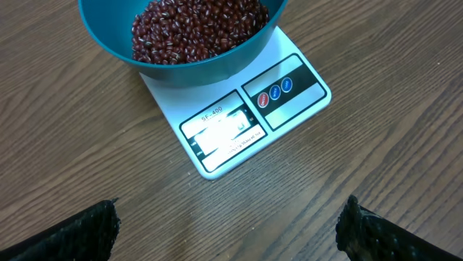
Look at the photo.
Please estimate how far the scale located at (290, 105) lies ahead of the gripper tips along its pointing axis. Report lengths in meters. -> approximately 0.148 m
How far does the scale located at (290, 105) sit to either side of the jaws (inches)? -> right by 2.3 in
